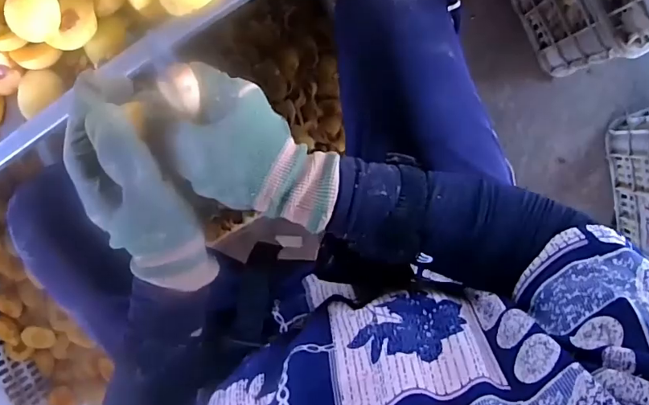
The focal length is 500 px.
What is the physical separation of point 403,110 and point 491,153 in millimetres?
108

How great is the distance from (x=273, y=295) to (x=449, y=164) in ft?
0.67

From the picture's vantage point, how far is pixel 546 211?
12.09 inches

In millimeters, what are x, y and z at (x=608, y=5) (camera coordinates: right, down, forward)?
(408, -233, 554)

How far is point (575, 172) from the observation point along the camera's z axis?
2.754 feet

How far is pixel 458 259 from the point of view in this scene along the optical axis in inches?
12.53

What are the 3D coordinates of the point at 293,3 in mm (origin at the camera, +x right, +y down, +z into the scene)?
(-37, -293, 695)

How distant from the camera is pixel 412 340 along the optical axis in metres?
0.28

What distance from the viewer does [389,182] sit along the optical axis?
31.3cm

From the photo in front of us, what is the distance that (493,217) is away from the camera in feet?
1.02

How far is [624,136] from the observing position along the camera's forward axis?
79.0 centimetres

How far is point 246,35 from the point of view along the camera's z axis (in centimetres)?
67.8

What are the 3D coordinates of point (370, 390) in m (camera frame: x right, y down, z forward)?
(0.031, 0.104, 0.264)

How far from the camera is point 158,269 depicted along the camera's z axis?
1.059 feet
